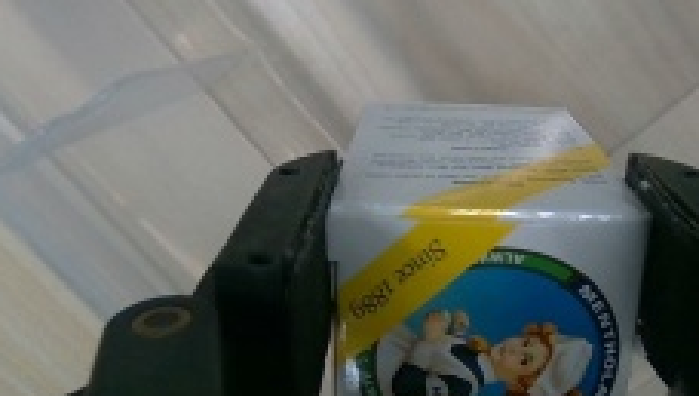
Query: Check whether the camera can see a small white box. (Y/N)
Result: Y.
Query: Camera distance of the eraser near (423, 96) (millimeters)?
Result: Not found.
